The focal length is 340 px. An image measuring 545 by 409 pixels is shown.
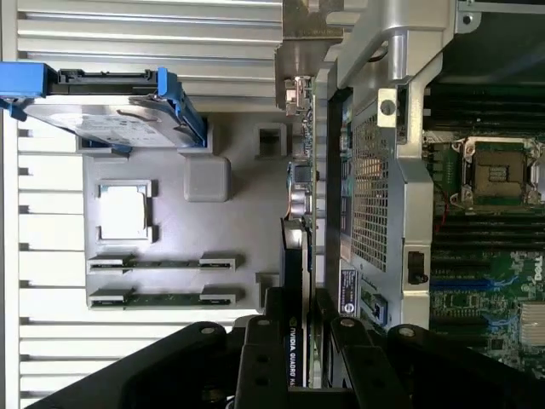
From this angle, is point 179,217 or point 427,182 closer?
point 427,182

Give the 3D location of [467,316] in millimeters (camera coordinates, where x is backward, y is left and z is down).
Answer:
(-352, -207, 115)

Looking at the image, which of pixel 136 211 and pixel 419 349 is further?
pixel 136 211

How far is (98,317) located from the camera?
0.36 metres

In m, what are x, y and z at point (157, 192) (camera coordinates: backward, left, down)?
(-0.351, 0.120, -0.017)

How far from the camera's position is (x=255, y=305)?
0.36 meters

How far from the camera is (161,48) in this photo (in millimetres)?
351

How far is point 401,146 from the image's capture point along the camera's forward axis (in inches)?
8.15

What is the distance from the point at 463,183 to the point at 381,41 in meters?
0.20

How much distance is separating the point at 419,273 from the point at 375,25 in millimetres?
152

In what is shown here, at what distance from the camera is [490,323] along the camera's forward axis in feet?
1.16

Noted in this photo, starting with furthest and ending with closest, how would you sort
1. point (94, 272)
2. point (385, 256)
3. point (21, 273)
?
point (21, 273), point (94, 272), point (385, 256)

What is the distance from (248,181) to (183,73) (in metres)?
0.13

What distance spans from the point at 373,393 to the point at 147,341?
34.7 centimetres

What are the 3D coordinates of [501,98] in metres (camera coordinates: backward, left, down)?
(-0.344, -0.239, -0.114)

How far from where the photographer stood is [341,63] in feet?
0.95

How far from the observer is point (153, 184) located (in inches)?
13.77

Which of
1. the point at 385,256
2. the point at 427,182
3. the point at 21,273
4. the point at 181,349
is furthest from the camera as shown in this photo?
the point at 21,273

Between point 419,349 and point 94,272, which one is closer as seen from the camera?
point 419,349

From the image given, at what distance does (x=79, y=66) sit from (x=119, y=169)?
0.12 metres

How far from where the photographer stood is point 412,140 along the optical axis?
0.21 meters

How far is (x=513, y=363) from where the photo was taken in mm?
358
